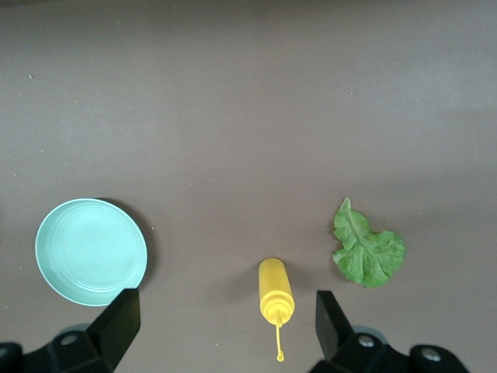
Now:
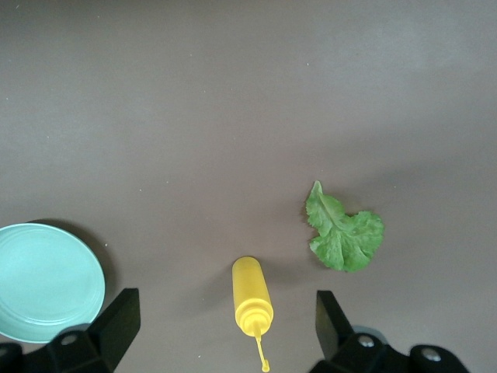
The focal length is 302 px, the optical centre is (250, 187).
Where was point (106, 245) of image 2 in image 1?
[153, 228]
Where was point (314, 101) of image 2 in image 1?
[353, 126]
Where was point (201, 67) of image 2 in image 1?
[258, 85]
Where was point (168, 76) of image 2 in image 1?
[229, 90]
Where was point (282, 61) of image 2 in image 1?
[329, 88]
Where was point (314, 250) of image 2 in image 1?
[337, 261]
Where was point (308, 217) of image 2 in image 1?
[335, 229]
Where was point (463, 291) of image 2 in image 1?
[481, 326]
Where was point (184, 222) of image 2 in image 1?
[223, 218]
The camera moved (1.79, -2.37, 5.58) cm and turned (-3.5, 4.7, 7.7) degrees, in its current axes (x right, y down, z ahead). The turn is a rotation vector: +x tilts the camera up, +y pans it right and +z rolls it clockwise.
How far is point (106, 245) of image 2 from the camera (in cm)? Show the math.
In image 1: (153, 228)
Lens distortion: small
With the camera's turn undone = (153, 228) rotated by (3.5, -4.7, -7.7) degrees = (131, 225)
Parallax in x = 131 − 106 = 25 px
Pixels from centre = 131 − 250 = -119 px
Depth = (focal length × move right − pixels from centre × move ahead) / parallax = (302 × 1.79 − (-119) × 5.58) / 25 = (540.58 − (-664.02)) / 25 = 1204.6 / 25 = 48.2 cm
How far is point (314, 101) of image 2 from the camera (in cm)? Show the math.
In image 1: (353, 126)
Lens distortion: small
With the camera's turn undone = (353, 126) rotated by (3.5, -4.7, -7.7) degrees = (317, 97)
Parallax in y = 97 − 101 = -4 px, too small to triangulate
Estimated depth ≈ 45.8 cm
